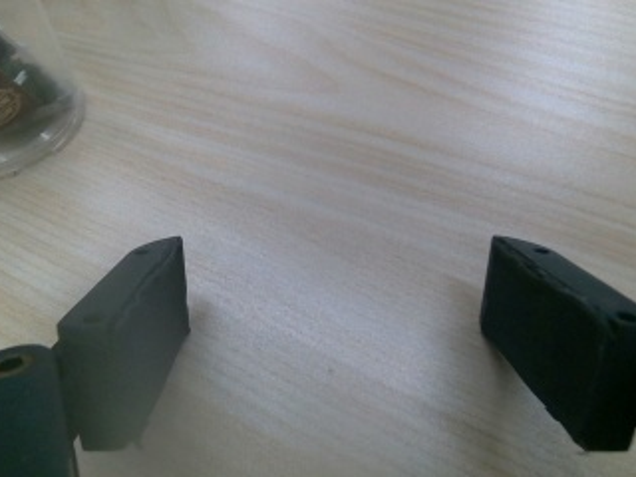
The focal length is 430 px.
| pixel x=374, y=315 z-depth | 0.109 meters |
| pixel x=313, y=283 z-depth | 0.113 meters |
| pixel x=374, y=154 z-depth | 0.135 meters |
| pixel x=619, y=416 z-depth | 0.065 meters |
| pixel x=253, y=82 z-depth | 0.148 meters |
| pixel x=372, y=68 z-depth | 0.154 meters |
